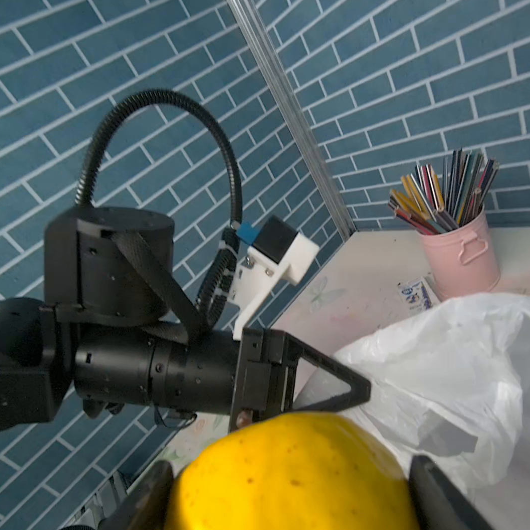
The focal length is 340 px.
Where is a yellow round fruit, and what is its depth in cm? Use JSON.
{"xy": [292, 488], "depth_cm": 7.4}
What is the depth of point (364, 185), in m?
0.80
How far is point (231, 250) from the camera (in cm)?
23.6
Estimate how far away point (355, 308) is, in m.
0.64
